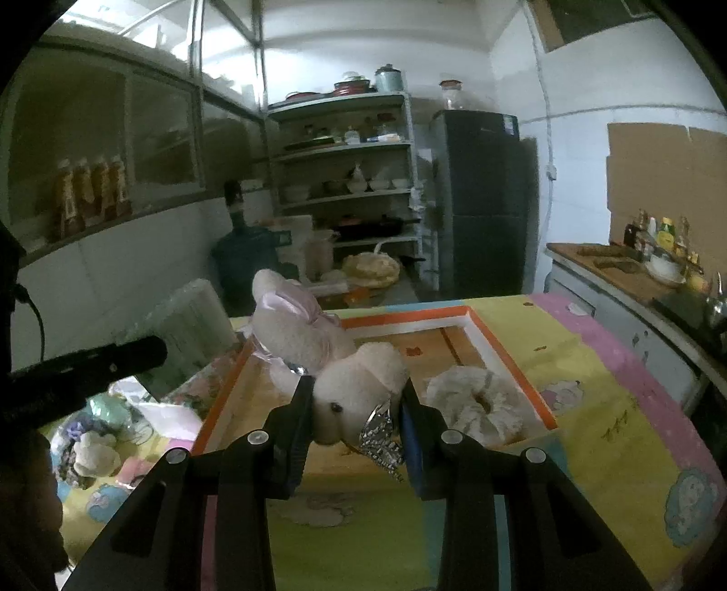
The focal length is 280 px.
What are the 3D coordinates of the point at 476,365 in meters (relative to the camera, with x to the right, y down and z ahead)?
(0.135, 0.063, 0.295)

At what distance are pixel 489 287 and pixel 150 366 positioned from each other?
2.140 metres

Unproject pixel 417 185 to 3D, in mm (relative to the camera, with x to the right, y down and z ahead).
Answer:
(401, -846, 1741)

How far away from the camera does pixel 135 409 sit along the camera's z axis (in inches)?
10.14

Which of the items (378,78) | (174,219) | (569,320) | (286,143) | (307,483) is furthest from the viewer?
(286,143)

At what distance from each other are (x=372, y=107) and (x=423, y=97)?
1.515 ft

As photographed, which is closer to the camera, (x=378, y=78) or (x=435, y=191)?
(x=378, y=78)

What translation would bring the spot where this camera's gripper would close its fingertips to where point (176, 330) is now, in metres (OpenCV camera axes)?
(-0.115, -0.024, 0.020)

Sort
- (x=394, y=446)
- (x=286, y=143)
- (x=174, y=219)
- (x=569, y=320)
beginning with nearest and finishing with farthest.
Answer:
(x=394, y=446)
(x=569, y=320)
(x=174, y=219)
(x=286, y=143)

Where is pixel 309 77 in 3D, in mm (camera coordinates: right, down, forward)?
(-405, -1935, 1709)

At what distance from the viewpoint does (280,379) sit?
0.134 metres

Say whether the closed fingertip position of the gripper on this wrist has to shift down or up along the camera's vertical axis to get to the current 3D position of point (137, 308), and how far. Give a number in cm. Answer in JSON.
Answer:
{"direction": "up", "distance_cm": 4.0}

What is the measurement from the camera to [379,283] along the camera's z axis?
127.7cm

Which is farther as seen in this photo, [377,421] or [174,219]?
[174,219]

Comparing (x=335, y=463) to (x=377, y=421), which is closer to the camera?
(x=377, y=421)

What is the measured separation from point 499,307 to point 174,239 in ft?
3.077

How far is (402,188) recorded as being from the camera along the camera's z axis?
5.947 ft

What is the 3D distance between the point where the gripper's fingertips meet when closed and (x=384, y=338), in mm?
242

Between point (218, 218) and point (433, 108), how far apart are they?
6.272ft

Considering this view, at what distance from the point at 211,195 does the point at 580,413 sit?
1.394 m

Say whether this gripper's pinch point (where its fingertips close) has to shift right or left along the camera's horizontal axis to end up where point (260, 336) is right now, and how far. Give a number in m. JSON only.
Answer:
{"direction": "left", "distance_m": 0.044}

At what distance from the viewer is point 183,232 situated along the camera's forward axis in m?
0.813

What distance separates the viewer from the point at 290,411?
0.306ft

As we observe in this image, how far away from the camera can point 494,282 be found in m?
1.934

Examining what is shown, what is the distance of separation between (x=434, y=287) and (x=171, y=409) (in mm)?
2248

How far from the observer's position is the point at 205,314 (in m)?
0.163

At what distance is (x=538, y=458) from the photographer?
0.204 feet
